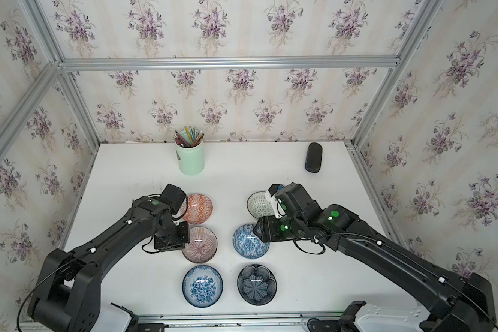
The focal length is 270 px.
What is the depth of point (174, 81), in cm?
105.6
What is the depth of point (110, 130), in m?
1.218
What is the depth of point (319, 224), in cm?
54.1
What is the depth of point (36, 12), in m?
0.817
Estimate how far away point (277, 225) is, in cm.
68.6
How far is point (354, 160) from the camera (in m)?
1.194
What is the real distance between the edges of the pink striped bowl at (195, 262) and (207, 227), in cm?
11.4
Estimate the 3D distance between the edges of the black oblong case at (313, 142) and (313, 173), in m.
0.160
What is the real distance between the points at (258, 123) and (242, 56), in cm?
32.1
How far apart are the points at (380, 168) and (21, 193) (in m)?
1.288
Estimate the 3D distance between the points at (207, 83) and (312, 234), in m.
0.730
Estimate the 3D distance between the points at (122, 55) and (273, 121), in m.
0.657
